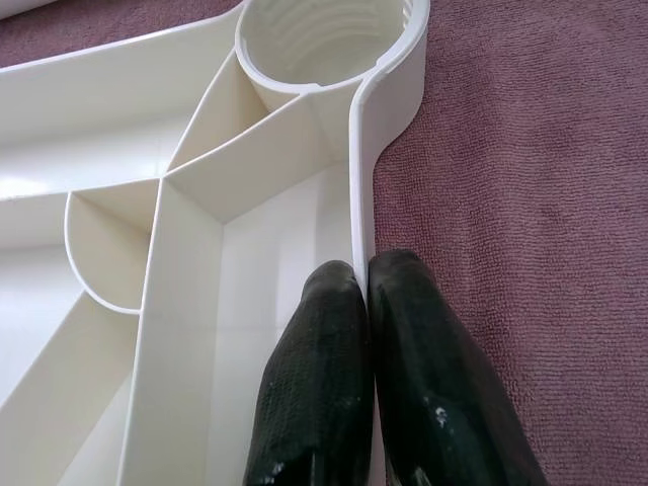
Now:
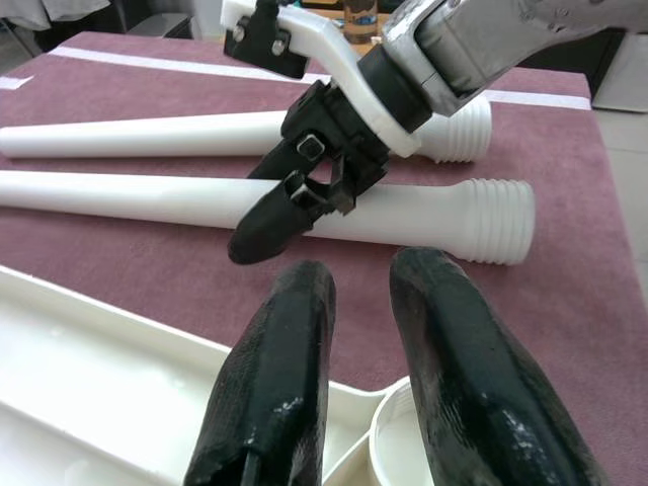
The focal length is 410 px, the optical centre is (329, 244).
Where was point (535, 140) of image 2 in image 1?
out of view
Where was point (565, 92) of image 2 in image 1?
out of view
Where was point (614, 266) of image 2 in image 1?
out of view
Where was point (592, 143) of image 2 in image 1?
out of view
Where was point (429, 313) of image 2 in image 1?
on the gripper
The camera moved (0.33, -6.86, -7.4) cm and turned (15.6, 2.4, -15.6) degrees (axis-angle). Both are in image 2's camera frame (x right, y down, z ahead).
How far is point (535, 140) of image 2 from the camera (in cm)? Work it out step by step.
Match in image 1: out of view, so can't triangulate
Depth by eye ≈ 36.9 cm
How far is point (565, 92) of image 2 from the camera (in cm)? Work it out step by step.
Match in image 1: out of view, so can't triangulate
Depth by eye ≈ 42.1 cm
